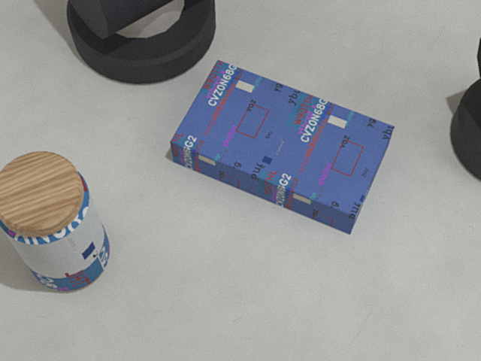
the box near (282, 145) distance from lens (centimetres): 65
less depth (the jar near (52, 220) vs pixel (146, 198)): jar near (52, 220)
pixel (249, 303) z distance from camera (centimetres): 62
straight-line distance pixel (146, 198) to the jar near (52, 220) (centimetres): 15
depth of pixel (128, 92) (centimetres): 72
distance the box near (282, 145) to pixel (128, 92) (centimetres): 16
